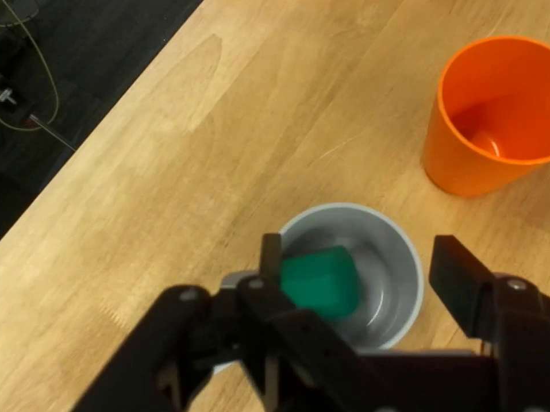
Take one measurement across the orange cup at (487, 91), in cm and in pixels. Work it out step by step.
Actual span ≈ 7.8 cm
Endpoints: (465, 46), (528, 172)
Span in the image = √((528 - 465)² + (172 - 46)²) = 141 px
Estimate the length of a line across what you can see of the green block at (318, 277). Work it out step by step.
Actual span ≈ 4.0 cm
Endpoints: (312, 253), (329, 320)
Span in the image = √((329 - 312)² + (320 - 253)²) = 69 px
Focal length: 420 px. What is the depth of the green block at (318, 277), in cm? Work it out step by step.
Distance = focal length · actual span / span in the image = 420 · 4.0 / 69 = 24.3 cm
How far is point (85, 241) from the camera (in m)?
0.31
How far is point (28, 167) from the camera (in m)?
1.16
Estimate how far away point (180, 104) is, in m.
0.34
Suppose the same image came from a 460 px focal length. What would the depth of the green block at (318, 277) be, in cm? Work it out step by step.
Distance = focal length · actual span / span in the image = 460 · 4.0 / 69 = 26.7 cm
